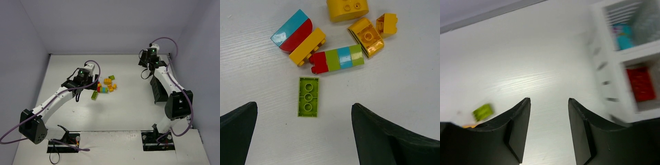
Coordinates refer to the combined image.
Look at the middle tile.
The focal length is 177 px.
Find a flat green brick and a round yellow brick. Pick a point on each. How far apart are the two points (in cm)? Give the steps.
Flat green brick: pixel (308, 96), depth ≈ 28.1 cm
Round yellow brick: pixel (347, 5), depth ≈ 25.6 cm
Offset across the image ≈ 14.7 cm
Depth offset = 28.1 − 25.6 = 2.5 cm
Straight-line distance = √(offset across the image² + depth offset²) = √(14.7² + 2.5²) = 14.9 cm
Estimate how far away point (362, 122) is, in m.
0.115
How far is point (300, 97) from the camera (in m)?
0.278
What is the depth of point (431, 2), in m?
0.304
